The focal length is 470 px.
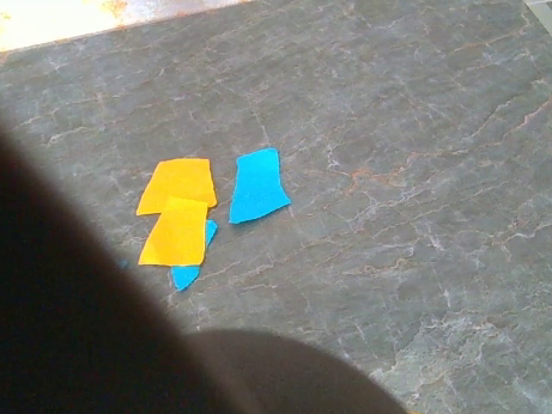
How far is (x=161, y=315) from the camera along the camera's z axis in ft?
1.067

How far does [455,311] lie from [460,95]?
0.199m

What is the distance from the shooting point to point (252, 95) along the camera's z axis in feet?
1.443

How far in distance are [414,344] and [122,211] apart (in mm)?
243

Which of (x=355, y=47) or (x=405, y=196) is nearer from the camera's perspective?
(x=405, y=196)

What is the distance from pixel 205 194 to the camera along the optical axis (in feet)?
1.243

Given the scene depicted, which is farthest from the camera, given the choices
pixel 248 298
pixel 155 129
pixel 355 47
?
pixel 355 47

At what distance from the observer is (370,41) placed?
1.531 ft

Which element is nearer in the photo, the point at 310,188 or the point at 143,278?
the point at 143,278

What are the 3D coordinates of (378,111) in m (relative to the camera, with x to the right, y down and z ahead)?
(0.088, -0.082, 0.414)

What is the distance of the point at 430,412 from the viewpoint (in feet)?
0.909

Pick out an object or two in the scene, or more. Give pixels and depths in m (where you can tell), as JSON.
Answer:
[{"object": "orange scrap", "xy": [175, 212], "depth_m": 0.372}, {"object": "dark brush", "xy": [34, 334]}]

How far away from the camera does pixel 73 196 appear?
1.288ft

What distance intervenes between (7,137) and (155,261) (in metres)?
0.225

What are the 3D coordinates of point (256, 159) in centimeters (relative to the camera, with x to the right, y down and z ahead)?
(-1.7, -3.9, 39.3)

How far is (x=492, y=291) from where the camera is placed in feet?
1.036

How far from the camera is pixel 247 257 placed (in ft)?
1.132

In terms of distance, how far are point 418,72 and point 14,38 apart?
1.444 feet
